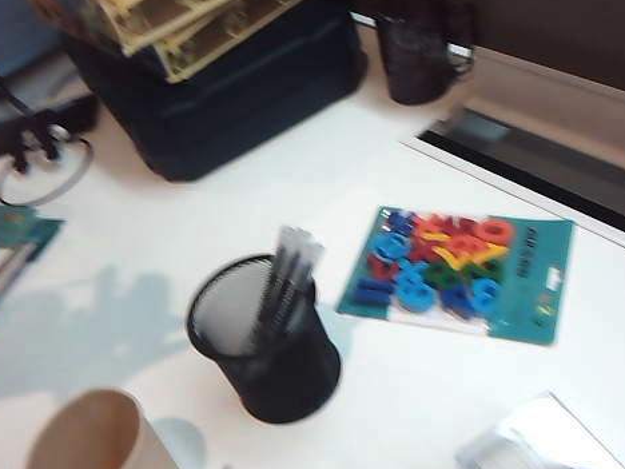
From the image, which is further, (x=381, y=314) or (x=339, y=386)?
(x=381, y=314)

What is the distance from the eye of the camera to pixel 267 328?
1.456ft

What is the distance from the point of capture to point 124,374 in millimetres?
521

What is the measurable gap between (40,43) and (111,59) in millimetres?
2408

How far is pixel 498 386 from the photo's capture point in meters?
0.42

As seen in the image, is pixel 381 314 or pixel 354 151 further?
pixel 354 151

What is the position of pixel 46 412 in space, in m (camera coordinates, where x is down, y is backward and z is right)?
(0.148, -0.515, -0.220)

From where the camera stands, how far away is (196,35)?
0.66m

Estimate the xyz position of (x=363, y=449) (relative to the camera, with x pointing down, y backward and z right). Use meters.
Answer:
(0.151, -0.419, 0.036)

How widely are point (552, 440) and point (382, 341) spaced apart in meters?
0.16

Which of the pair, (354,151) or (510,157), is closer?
(510,157)

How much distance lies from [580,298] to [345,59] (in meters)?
0.38

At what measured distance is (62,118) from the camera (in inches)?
32.80

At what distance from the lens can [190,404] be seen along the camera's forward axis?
0.48 metres

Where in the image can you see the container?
[263,337]

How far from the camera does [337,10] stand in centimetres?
68.7

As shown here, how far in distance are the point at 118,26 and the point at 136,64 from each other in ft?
0.33

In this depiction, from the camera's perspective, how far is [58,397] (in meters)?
0.52
